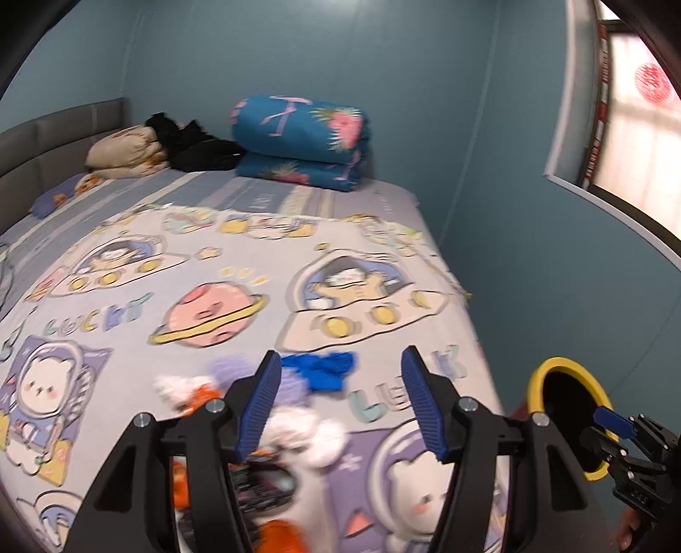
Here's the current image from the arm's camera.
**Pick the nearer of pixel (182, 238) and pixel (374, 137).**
Pixel (182, 238)

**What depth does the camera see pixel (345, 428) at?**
About 27.3 cm

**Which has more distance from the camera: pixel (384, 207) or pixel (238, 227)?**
Pixel (384, 207)

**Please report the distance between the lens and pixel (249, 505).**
About 16.5 cm

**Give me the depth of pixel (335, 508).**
About 18.8 cm

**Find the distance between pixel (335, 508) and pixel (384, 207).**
About 105.1 cm

